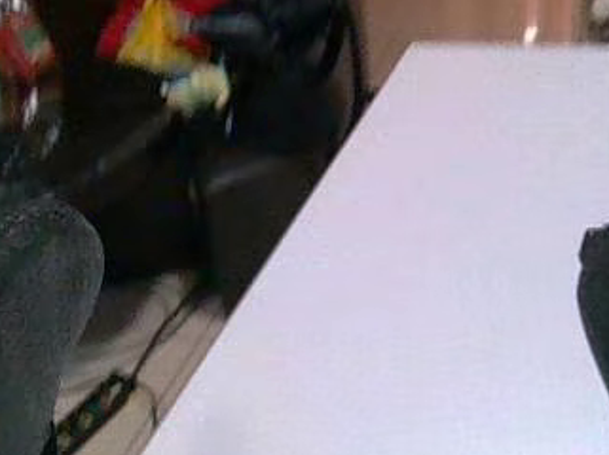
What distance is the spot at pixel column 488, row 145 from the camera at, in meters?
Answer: 0.490 m
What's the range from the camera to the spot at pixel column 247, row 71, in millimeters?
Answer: 1268 mm
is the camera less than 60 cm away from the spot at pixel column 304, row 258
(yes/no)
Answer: yes
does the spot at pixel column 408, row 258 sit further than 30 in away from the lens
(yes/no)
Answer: no
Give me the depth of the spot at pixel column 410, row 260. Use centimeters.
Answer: 39.0 cm
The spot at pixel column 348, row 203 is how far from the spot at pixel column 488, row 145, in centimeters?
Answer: 10.8 cm
